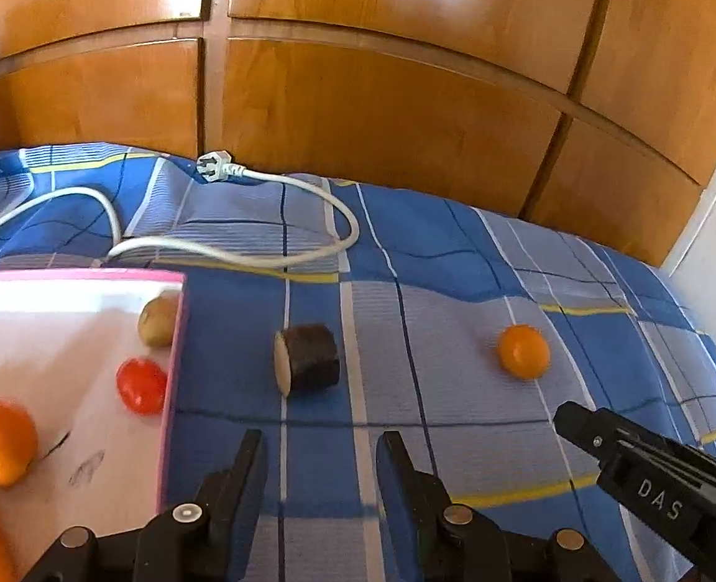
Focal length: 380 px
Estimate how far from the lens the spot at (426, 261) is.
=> Roughly 30.8 cm from the viewpoint.
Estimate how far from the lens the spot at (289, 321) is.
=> Roughly 23.0 cm from the viewpoint.
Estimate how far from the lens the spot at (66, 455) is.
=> Roughly 12.8 cm from the viewpoint.
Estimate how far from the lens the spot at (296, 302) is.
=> Roughly 24.1 cm from the viewpoint.
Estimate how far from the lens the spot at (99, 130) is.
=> Roughly 30.5 cm from the viewpoint.
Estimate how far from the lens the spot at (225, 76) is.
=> Roughly 30.6 cm from the viewpoint.
